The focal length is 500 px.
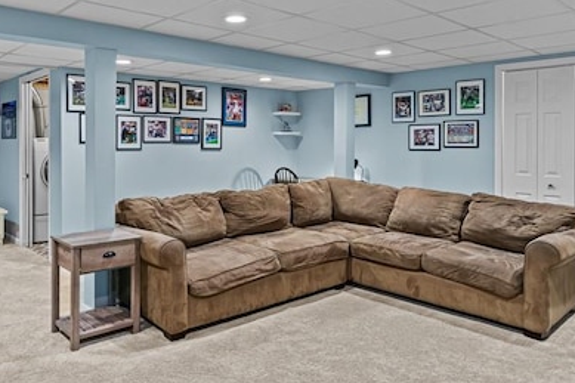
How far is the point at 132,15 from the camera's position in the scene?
3.37m

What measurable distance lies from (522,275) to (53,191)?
4.62 metres

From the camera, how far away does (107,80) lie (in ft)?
12.2

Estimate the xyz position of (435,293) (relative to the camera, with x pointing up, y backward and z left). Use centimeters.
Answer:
(-80, -425, -116)

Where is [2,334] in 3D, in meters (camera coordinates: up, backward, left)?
(-1.00, -3.42, 2.00)

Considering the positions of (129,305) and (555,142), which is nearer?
(129,305)

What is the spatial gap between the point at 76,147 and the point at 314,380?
12.7 feet

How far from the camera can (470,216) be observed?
15.4ft

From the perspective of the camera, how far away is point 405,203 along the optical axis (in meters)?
5.13

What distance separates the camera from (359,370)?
3155mm

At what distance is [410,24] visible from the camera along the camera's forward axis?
385cm

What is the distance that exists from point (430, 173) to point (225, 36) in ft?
11.2

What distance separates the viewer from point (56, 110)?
5.37 m

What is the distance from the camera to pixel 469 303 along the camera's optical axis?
4.07 metres

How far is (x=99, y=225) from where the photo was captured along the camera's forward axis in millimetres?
3747

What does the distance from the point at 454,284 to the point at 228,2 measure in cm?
273

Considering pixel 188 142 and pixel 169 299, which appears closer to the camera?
pixel 169 299

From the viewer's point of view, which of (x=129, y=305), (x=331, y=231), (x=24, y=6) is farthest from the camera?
(x=331, y=231)

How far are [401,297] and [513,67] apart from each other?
2.84m

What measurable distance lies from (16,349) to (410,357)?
8.29 ft

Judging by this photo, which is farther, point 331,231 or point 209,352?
point 331,231

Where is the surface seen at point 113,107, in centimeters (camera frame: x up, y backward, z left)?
(66, -377, 137)

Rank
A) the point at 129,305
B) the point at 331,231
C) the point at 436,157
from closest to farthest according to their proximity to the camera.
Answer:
the point at 129,305 → the point at 331,231 → the point at 436,157
